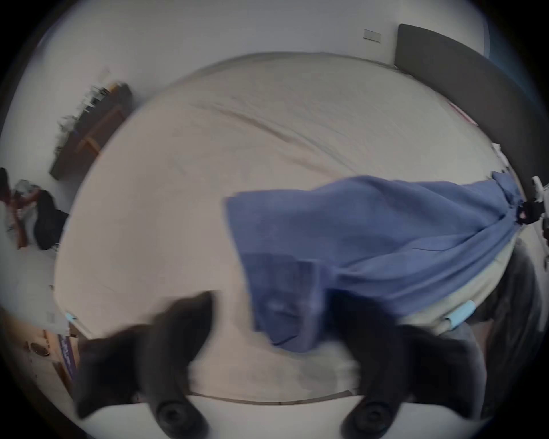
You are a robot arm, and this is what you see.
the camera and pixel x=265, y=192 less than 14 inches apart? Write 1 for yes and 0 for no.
1
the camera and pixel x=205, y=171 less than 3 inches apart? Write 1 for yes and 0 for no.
0
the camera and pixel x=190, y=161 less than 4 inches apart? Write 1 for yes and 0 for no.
0
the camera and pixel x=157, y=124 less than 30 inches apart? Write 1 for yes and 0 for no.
1
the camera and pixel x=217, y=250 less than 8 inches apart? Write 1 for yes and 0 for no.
1
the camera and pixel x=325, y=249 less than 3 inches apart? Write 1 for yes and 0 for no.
0
